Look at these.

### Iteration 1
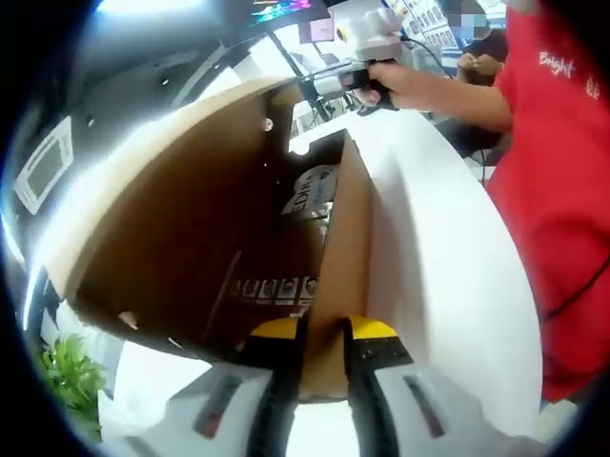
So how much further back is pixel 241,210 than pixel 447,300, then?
0.088 m
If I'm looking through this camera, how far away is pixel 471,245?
0.150 m

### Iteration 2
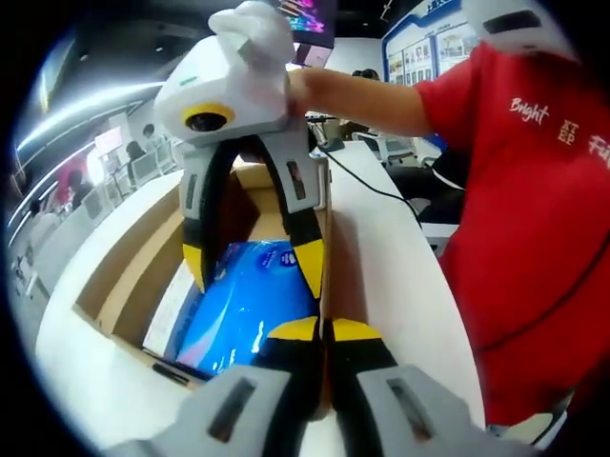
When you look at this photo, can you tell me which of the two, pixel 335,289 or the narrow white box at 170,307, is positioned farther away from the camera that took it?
Pixel 335,289
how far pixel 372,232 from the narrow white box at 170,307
0.256 m
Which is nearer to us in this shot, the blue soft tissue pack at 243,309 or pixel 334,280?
The blue soft tissue pack at 243,309
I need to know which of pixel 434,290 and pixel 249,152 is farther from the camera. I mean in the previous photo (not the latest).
Pixel 249,152

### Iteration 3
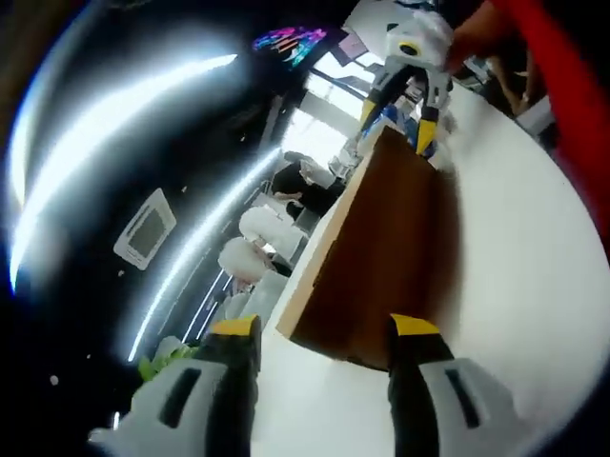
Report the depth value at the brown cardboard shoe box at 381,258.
0.157 m
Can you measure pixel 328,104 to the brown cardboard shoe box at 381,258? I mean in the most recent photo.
5.036 m
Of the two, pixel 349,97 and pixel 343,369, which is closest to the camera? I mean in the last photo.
Pixel 343,369
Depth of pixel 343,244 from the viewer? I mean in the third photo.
0.149 m
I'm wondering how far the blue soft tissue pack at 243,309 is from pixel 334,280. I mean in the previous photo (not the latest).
0.114 m
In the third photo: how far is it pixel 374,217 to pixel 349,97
4.815 m
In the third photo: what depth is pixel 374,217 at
0.169 m
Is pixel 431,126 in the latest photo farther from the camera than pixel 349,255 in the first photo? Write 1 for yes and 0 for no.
1
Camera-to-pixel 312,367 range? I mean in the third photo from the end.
0.077 m
